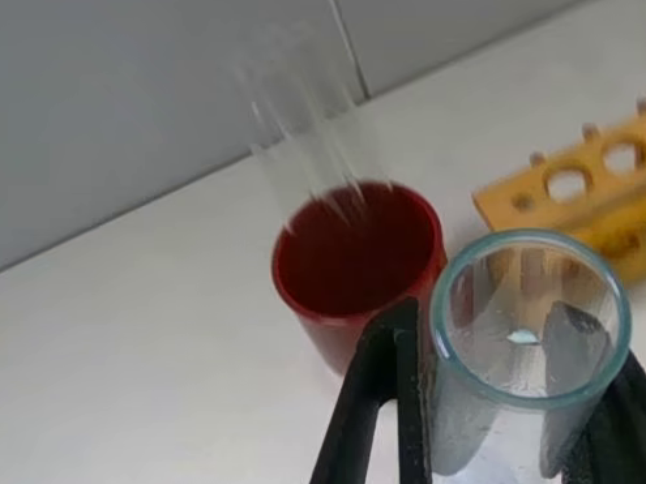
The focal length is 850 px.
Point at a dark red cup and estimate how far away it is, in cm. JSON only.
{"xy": [358, 260], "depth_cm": 43.2}
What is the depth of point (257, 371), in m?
0.48
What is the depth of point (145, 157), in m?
0.54
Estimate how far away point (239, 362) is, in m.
0.49
